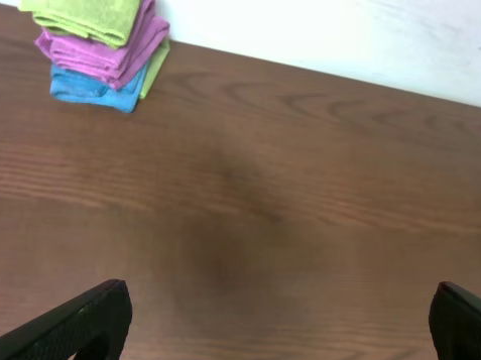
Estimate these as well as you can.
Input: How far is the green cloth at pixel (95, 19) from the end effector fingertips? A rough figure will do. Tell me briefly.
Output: My estimate: 44 centimetres.
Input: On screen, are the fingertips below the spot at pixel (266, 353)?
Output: No.
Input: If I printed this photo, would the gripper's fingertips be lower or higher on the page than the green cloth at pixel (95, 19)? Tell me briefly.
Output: The gripper's fingertips are lower in the photo.
